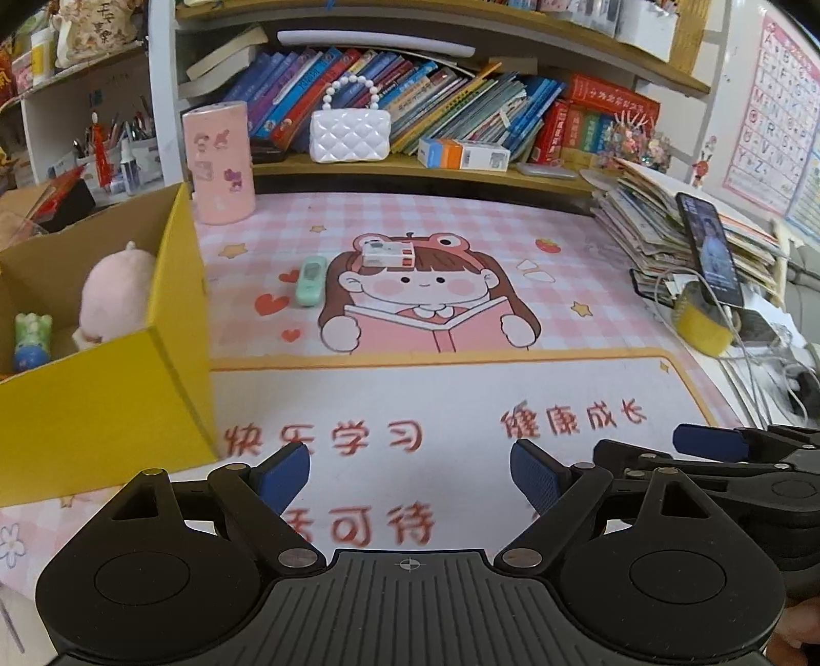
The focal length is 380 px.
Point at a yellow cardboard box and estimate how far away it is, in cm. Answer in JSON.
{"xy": [102, 411], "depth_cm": 15.0}
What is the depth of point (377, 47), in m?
0.460
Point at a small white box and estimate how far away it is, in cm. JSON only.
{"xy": [388, 254], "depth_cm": 39.3}
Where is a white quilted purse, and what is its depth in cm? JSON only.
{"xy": [350, 135], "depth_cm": 50.8}
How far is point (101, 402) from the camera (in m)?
0.147
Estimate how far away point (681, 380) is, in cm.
32.3
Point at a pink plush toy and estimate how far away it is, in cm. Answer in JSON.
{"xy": [117, 291], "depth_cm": 21.4}
